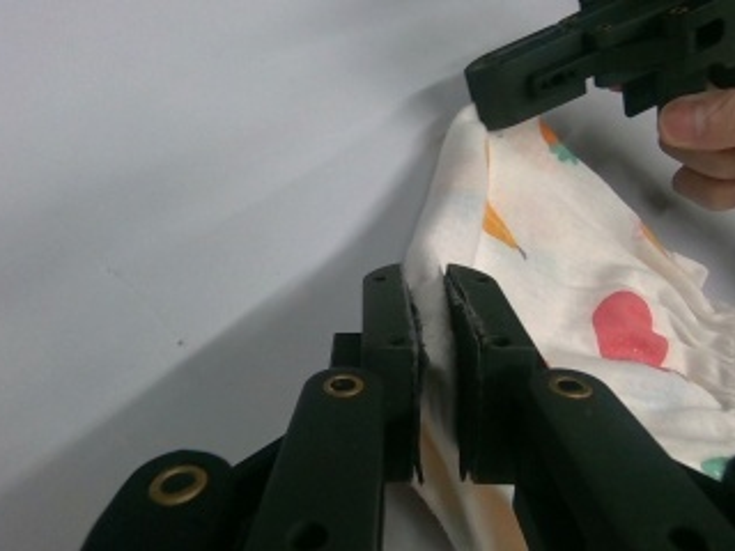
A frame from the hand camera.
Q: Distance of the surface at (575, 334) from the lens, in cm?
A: The surface at (575, 334) sits about 16.1 cm away.
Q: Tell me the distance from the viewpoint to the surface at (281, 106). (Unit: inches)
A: I'd say 6.5 in.
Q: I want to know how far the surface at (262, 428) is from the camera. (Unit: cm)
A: About 11.1 cm from the camera.
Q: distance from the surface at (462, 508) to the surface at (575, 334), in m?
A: 0.091 m or so.
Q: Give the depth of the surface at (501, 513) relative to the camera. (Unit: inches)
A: Close to 3.3 in.
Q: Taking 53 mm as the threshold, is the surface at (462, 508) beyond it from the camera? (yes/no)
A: Yes.
